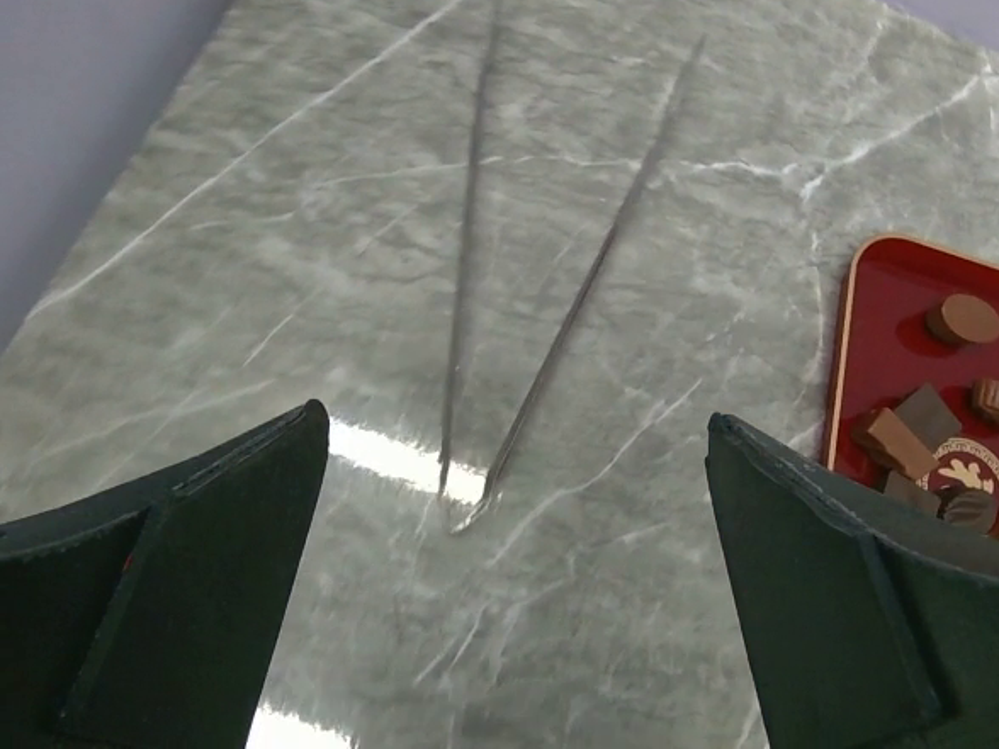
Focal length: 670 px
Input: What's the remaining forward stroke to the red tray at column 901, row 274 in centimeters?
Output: 17.9 cm from the fingertips.
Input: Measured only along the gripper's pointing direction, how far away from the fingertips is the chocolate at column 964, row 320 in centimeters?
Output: It's 14.7 cm.
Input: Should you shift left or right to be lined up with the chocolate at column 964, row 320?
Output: right
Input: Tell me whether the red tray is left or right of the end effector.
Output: Right, as far as I can tell.
